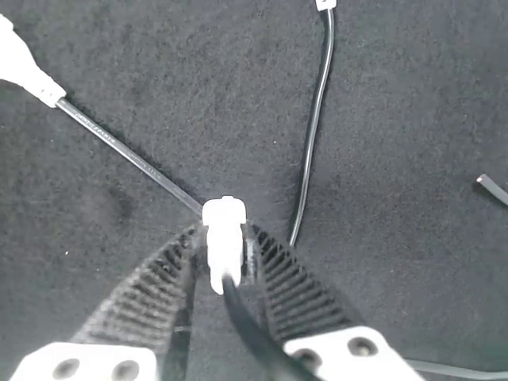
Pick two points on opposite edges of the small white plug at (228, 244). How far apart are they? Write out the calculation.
Real size: about 1.1 cm
Endpoints: (207, 247), (242, 243)
Size in the image = sqrt((242 - 207)^2 + (247 - 243)^2) = 35 px
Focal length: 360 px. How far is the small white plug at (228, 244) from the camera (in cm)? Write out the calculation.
Depth = focal length * real size / size in the image = 360 * 1.1 / 35 = 11.3 cm
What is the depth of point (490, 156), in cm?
17.8
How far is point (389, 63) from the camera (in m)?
0.169
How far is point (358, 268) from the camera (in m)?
0.182
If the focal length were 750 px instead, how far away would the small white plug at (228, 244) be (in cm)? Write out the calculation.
Depth = focal length * real size / size in the image = 750 * 1.1 / 35 = 23.6 cm
